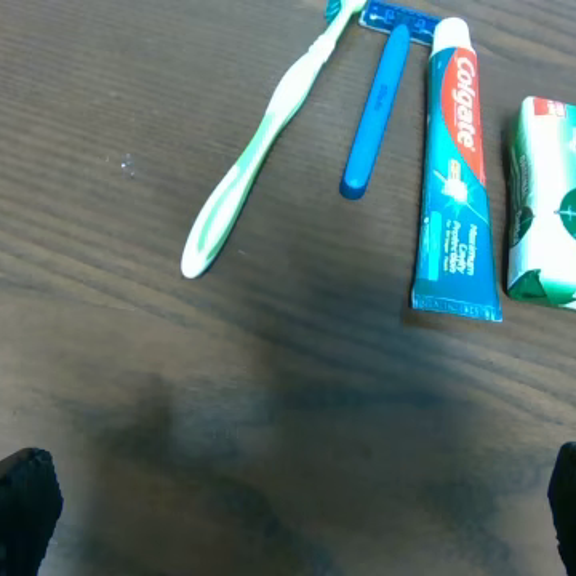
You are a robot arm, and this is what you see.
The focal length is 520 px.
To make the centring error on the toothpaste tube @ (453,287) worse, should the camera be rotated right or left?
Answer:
Left.
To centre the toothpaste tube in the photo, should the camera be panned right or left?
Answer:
Right.
